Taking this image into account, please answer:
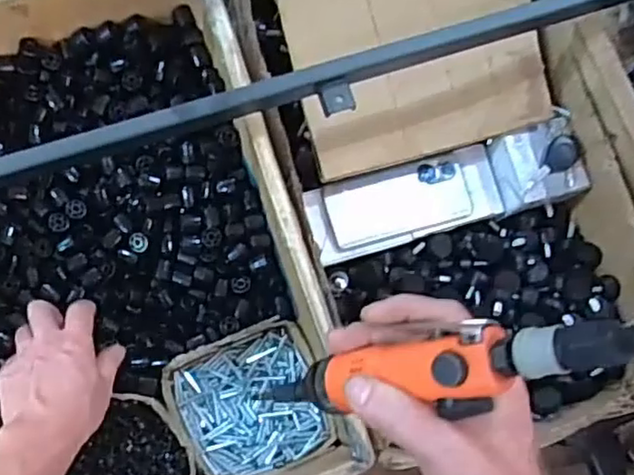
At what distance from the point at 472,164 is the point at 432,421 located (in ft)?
1.549

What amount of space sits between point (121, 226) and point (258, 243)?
0.147 meters

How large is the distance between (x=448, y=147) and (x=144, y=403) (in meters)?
0.423

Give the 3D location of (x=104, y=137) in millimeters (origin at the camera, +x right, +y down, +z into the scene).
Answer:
(-180, -81, 544)

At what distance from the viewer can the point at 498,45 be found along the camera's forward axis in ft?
2.465

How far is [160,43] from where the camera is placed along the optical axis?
0.714 m

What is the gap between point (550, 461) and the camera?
836mm

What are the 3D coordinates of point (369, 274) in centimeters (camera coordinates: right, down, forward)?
(5.5, 4.5, 72.0)

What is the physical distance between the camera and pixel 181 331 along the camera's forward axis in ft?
2.287

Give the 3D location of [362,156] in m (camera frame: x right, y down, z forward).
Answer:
(0.044, -0.079, 0.704)

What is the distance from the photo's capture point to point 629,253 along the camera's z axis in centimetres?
73.0

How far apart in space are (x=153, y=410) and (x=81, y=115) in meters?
0.326

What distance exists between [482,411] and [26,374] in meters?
0.384

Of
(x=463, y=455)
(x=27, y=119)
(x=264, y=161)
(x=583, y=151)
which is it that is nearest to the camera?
(x=463, y=455)

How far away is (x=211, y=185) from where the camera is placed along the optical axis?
0.695 metres

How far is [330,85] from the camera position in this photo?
60.8 centimetres

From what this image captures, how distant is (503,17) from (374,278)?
27.5cm

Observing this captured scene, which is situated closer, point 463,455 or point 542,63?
point 463,455

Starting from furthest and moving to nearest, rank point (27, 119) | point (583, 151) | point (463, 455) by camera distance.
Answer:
point (583, 151)
point (27, 119)
point (463, 455)

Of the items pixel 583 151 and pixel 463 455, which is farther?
pixel 583 151

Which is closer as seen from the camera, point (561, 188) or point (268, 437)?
point (268, 437)

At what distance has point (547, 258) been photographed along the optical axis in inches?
30.51

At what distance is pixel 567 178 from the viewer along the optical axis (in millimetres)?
752
